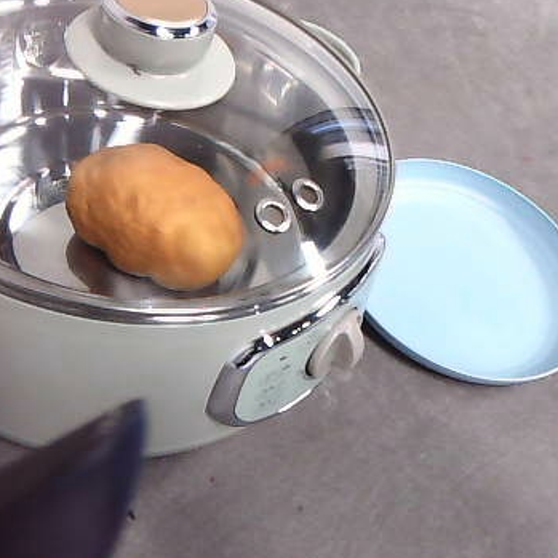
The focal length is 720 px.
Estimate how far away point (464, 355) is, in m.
0.482
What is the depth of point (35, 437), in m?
0.329
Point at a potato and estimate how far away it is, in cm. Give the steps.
Location: (147, 207)
Edge pixels: (72, 169), (234, 259)
Apparent size = sqrt((234 - 72)^2 + (259 - 169)^2) = 185 px
Actual size: about 9.1 cm
Distance = focal length * actual size / apparent size = 720 * 9.1 / 185 = 35.4 cm
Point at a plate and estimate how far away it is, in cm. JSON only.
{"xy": [482, 294], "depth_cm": 52.7}
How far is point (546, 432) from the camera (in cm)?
47.2
